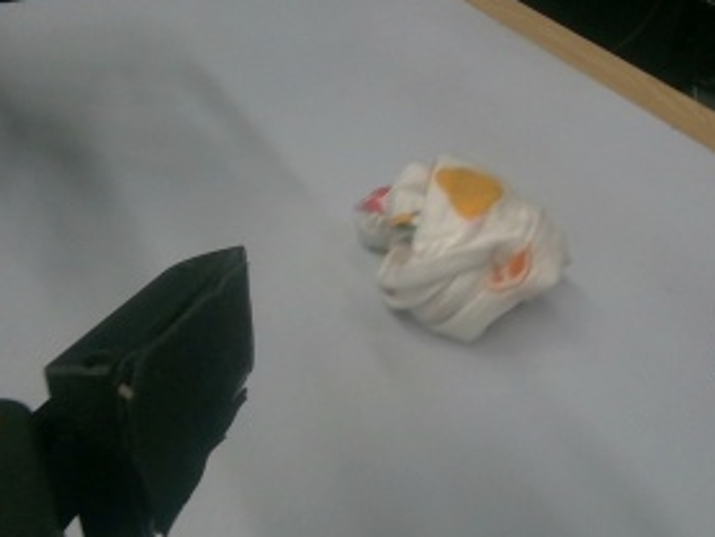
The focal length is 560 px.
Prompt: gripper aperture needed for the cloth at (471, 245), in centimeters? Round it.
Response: ~7 cm

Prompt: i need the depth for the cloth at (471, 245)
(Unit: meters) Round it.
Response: ~0.24 m

